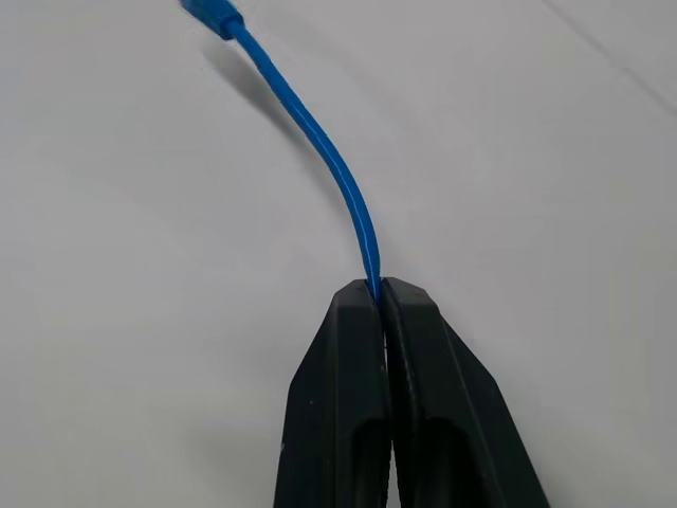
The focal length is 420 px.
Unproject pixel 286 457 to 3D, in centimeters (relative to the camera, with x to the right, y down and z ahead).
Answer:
(-0.7, 2.8, 5.8)

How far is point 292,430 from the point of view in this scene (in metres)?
0.063

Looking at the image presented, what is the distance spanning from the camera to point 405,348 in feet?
0.223

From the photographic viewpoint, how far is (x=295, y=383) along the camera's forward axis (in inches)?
2.78

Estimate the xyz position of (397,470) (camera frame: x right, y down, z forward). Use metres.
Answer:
(0.011, 0.036, 0.070)

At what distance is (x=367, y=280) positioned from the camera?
0.096m

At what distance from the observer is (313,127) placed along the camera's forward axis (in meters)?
0.115

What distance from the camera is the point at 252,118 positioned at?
16.3cm

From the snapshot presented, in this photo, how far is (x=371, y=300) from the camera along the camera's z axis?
8.3 centimetres

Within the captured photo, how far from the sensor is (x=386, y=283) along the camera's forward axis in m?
0.088

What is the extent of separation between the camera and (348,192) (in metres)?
0.105
